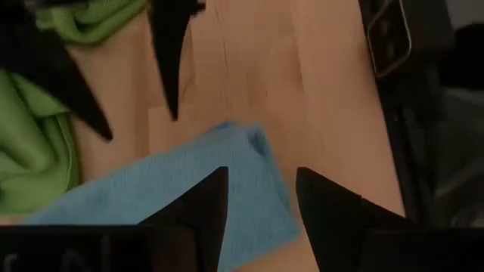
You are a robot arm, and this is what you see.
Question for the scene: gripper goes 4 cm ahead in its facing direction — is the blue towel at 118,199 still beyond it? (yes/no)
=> yes
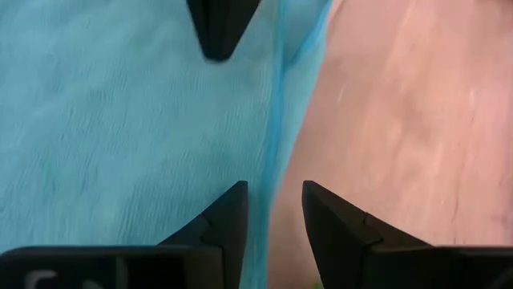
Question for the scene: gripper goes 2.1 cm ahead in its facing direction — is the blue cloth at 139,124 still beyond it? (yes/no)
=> yes
